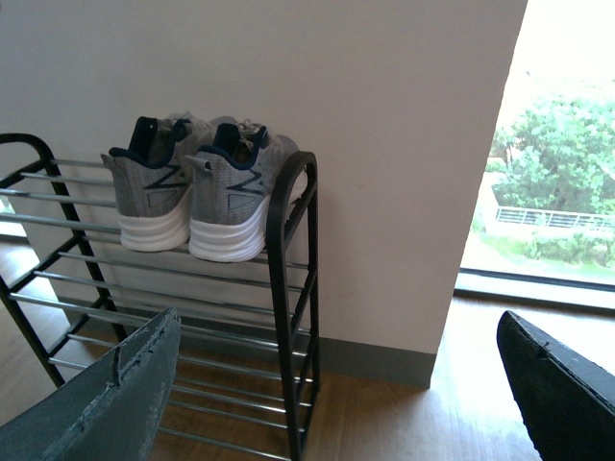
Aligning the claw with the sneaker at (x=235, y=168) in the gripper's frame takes 79 mm to the left and 61 mm down.
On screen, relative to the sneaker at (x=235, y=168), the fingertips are lower.
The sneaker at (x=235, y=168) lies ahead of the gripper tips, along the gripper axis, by 280 mm.
